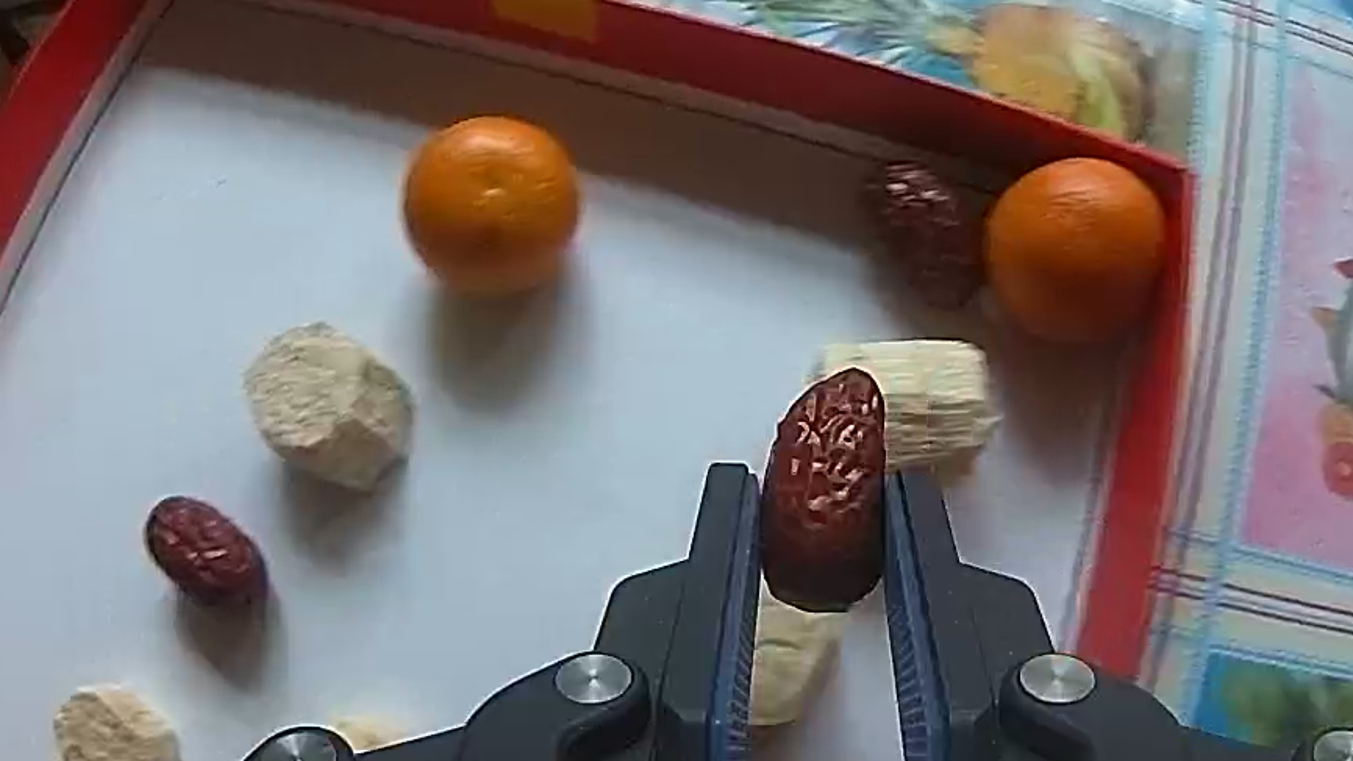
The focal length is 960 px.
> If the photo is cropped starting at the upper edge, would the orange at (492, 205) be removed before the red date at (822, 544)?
yes
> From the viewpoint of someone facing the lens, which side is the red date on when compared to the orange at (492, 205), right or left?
left
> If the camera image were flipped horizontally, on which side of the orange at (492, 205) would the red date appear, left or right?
left
